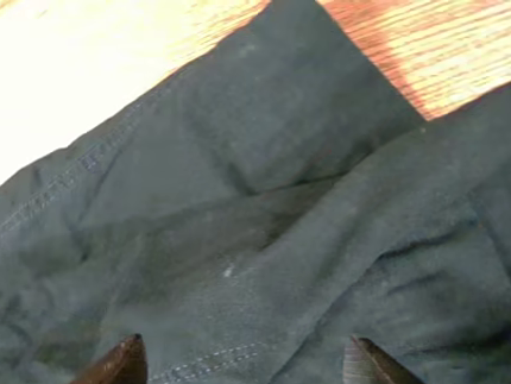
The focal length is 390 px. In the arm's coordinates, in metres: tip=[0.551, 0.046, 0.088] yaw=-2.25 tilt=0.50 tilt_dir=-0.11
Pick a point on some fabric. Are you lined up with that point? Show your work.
Fabric: pixel (270, 219)
Spot straight below the gripper: (306, 289)
Error right in the image ~ -0.021 m
Error up in the image ~ 0.031 m
Image right, in the arm's axes = (cos(yaw), sin(yaw)) = (cos(-2.25), sin(-2.25)) = (-0.628, -0.778)
Image up, in the arm's axes = (-sin(yaw), cos(yaw)) = (0.778, -0.628)
Move = error right * image right + error up * image up = -0.021 * (-0.628, -0.778) + 0.031 * (0.778, -0.628) = (0.037, -0.003) m
Target = tip + move = (0.551, 0.046) + (0.037, -0.003) = (0.588, 0.043) m
Distance to move = sqrt(0.037**2 + (-0.003)**2) = 0.037 m
Lined up (within 0.02 m)? 0.037 >= 0.02, so no
